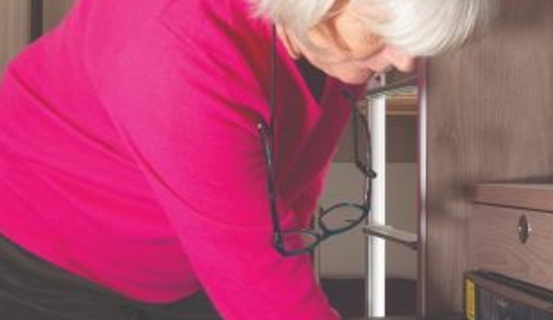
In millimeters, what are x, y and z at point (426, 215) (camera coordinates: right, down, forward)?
(232, 85, 1438)

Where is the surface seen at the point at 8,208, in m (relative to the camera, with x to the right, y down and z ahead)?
(-0.34, 0.06, 1.25)

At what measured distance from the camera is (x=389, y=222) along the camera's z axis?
189 cm

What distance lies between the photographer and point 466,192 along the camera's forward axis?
1.43 m

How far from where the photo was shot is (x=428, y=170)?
142cm

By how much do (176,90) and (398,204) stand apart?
39.9 inches

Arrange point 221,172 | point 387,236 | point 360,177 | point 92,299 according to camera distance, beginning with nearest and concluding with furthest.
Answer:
point 221,172 < point 92,299 < point 387,236 < point 360,177

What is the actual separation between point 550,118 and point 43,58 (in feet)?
2.46

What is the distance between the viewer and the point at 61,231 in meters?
1.22

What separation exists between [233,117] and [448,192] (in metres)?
0.62

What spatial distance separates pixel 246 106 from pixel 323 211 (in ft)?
0.83

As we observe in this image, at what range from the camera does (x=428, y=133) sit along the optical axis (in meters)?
1.41

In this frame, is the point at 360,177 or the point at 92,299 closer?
the point at 92,299

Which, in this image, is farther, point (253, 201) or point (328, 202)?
point (328, 202)

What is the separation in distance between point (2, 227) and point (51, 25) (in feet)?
2.83

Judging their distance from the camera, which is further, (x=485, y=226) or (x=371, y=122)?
(x=371, y=122)

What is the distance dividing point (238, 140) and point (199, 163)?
0.05m

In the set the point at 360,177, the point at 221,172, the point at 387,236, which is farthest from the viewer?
the point at 360,177

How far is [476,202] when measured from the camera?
140 cm

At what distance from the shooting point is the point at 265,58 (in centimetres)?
99

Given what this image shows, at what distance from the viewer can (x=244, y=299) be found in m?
0.93

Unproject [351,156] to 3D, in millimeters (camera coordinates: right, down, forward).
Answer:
(184, -9, 2292)

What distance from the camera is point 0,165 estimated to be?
4.06ft
